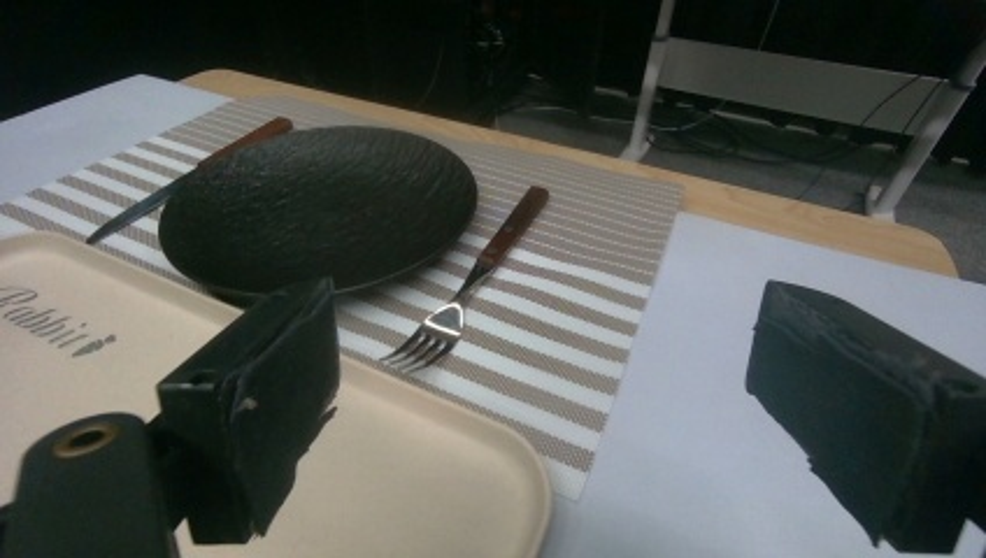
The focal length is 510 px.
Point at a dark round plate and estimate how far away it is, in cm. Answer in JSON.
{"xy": [340, 203], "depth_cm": 36.3}
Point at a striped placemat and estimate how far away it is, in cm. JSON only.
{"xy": [531, 368], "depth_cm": 26.7}
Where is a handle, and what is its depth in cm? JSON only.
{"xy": [529, 208], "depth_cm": 36.3}
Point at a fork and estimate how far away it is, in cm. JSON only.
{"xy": [429, 342], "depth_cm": 27.7}
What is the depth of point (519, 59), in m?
1.98
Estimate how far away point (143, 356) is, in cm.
26.2
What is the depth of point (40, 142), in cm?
43.7
